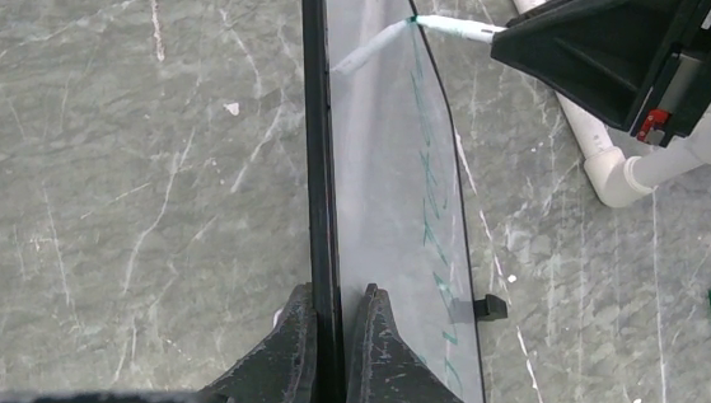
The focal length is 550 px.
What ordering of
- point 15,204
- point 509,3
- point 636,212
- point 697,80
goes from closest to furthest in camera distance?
point 697,80, point 15,204, point 636,212, point 509,3

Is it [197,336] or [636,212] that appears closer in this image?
[197,336]

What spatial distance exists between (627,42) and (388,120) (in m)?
0.116

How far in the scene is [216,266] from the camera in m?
0.391

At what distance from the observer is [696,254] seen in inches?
19.18

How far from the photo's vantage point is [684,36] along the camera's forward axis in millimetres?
212

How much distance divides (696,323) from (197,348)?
0.416 m

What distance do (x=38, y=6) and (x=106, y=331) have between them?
253 millimetres

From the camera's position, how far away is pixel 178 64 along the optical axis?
43.7cm

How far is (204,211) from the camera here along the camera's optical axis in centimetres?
40.2

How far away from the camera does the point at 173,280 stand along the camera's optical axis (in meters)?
0.381

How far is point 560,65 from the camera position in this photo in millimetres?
266

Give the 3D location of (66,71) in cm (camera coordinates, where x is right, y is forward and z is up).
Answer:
(-21.2, 41.5, 9.5)

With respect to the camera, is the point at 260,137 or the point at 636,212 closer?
the point at 260,137

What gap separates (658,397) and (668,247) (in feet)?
0.441

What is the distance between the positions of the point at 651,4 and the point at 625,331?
0.315 metres

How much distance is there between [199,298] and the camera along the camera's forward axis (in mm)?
381

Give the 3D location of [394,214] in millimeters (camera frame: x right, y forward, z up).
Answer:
(14, 193, -5)

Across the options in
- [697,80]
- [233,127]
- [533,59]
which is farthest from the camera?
[233,127]

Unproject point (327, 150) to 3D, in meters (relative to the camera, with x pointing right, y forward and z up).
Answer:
(-0.007, 0.135, 0.012)

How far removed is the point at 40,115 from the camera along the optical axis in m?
0.401

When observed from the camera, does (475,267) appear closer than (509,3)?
Yes

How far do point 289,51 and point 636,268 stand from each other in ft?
1.153
